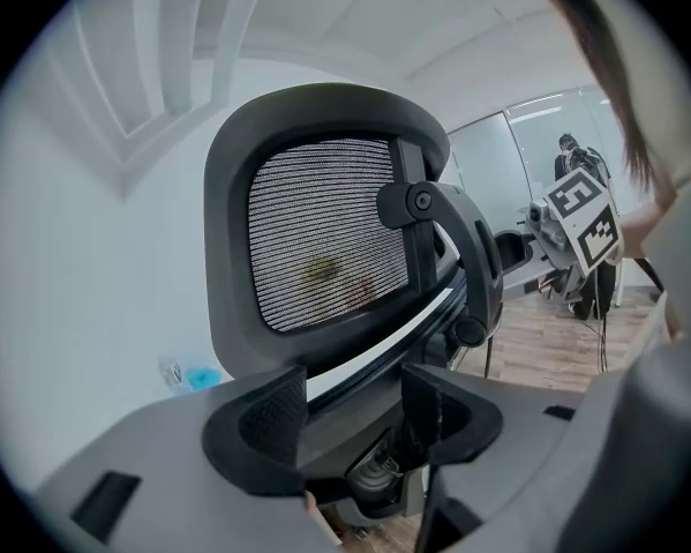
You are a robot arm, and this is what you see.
Input: Find the real distance, not the image one, between the spot at pixel (275, 416) and the spot at pixel (345, 327). Use inches. No need to be exact. Number only.
Output: 2
Input: Find the distance between the spot at pixel (345, 327) and the camera. Use inches. No need to be exact. Number only.
Output: 4
Input: Find out if the spot at pixel (335, 278) is farther than 10 inches from the camera
Yes or no?
Output: no
Input: am i right that the spot at pixel (275, 416) is further from camera than the spot at pixel (346, 267)
Yes or no?
Output: no
